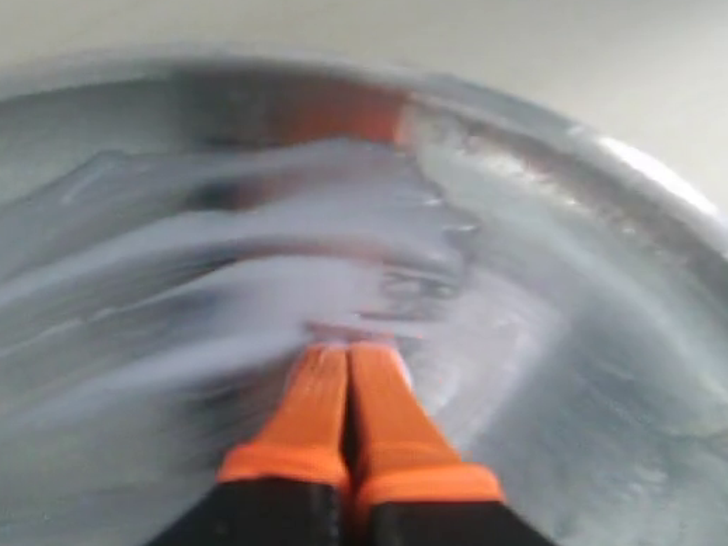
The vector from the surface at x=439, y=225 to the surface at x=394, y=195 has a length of 0.4 inches.
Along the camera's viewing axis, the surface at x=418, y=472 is 3.2 inches out.
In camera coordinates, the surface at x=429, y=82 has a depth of 4.2 inches.
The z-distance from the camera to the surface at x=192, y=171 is 4.2 inches.
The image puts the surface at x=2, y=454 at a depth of 4.6 inches.
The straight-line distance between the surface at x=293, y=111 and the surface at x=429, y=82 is 0.9 inches.
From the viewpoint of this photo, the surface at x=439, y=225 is 4.5 inches away.
